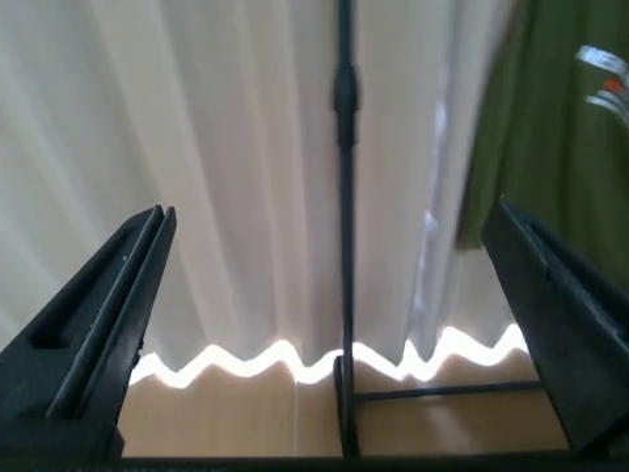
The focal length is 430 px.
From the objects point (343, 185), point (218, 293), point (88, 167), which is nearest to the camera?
point (343, 185)

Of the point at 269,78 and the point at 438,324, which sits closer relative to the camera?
the point at 269,78

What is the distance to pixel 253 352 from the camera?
1.135m

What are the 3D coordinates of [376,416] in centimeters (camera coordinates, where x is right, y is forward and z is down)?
(14.7, 104.6, 43.3)

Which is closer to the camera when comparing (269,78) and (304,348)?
(269,78)

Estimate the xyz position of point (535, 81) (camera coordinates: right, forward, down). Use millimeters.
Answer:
(308, 616, -216)

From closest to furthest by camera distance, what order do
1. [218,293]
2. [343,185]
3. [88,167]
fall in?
[343,185] → [88,167] → [218,293]

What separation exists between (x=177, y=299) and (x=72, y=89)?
1.698 feet

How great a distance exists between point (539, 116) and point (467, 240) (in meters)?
0.282

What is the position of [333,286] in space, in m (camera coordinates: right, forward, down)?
(0.040, 0.975, 0.112)

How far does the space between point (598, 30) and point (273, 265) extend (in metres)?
0.673

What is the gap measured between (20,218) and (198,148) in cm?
39.5

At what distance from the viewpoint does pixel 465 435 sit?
100.4cm

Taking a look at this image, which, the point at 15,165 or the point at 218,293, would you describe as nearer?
the point at 15,165

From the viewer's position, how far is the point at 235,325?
104.4 centimetres

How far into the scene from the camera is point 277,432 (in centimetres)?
104.0

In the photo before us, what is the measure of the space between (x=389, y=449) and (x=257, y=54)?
34.24 inches

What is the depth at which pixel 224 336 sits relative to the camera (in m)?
1.096

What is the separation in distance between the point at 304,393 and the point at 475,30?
884 millimetres

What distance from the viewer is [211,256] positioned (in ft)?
2.890

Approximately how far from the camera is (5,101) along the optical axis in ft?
2.111

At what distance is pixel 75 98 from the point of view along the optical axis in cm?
64.9

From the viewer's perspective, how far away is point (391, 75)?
0.662 m
